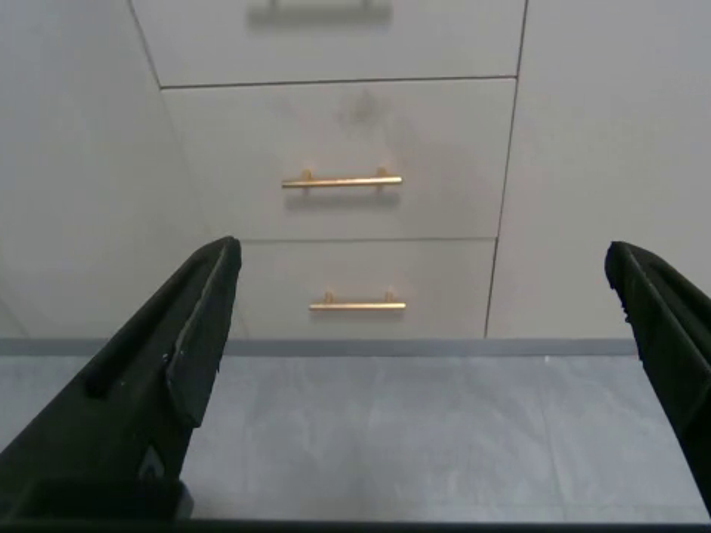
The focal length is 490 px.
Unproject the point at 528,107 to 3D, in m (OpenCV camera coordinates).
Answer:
(0.196, -0.181, 0.534)

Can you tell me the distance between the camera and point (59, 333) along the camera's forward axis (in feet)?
3.094

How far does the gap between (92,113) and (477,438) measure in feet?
2.372

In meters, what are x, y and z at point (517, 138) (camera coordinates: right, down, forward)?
(0.193, -0.153, 0.562)

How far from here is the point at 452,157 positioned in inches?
23.16

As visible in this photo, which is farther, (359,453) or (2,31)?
(359,453)

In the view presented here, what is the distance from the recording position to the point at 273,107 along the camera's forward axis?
22.10 inches

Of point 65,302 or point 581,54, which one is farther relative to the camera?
point 65,302

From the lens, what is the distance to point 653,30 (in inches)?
18.30

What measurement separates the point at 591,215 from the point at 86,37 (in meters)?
0.637

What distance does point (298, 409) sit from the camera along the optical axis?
87.5cm

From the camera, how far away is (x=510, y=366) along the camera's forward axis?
34.24 inches

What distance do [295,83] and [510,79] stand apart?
0.236m

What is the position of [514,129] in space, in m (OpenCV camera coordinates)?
(0.187, -0.161, 0.554)

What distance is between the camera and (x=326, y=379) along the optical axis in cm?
90.7

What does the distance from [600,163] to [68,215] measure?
0.726 m

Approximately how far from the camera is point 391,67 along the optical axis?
1.690ft

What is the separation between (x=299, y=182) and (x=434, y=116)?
0.621 feet

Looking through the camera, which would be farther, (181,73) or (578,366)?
(578,366)

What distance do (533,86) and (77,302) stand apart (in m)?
0.804

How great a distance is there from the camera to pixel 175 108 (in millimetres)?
576
